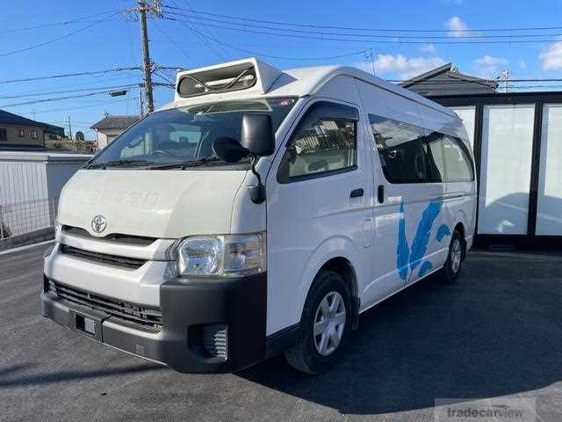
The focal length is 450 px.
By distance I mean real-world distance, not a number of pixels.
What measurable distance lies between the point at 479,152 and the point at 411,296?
4245 mm

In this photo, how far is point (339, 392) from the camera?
10.5 ft

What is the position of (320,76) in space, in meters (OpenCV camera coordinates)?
(0.31, -1.02, 3.41)

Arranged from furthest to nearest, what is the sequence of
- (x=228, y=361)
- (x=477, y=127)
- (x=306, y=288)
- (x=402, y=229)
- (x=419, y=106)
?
(x=477, y=127)
(x=419, y=106)
(x=402, y=229)
(x=306, y=288)
(x=228, y=361)

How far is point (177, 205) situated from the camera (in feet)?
8.54

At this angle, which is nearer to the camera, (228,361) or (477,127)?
(228,361)

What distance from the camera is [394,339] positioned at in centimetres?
415

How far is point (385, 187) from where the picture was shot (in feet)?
13.0

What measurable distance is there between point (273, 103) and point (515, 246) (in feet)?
23.7

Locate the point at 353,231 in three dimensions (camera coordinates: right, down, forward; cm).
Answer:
(58, 16, 355)

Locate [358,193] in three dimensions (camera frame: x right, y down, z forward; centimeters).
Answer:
(62, -14, 358)

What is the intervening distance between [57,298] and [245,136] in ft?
6.17

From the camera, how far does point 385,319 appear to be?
472 cm

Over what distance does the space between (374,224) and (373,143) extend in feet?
2.32

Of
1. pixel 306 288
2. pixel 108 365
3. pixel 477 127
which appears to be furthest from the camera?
pixel 477 127

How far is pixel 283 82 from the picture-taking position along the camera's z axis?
3.52 metres

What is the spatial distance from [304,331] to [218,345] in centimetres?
74

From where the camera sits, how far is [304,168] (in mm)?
3090

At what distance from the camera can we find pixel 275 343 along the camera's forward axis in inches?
111

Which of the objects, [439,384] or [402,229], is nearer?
[439,384]

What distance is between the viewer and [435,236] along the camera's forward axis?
5.33m

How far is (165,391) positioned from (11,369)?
1341mm

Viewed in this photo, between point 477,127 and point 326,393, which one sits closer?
point 326,393
